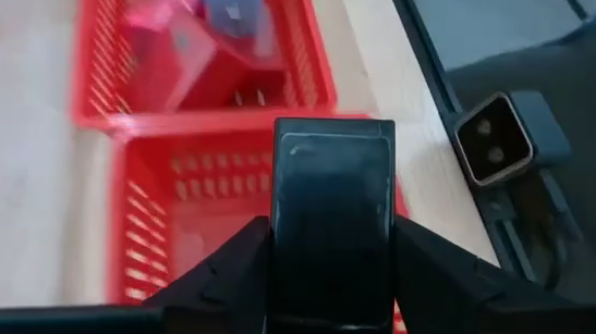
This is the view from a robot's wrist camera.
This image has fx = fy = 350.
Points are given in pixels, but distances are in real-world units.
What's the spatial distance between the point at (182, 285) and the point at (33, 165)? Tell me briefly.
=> Just about 6.7 inches.
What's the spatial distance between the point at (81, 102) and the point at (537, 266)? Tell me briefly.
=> Just about 9.8 inches.
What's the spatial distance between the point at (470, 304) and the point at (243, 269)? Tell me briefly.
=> Just about 1.7 inches.
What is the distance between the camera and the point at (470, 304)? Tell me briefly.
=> Looks like 2.4 inches.
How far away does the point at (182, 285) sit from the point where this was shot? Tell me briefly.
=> 2.5 inches.
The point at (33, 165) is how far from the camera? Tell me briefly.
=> The point at (33, 165) sits about 7.2 inches away.
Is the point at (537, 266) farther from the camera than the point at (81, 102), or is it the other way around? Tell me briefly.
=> The point at (537, 266) is further away.
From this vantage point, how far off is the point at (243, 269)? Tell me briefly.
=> The depth is 2.8 inches.
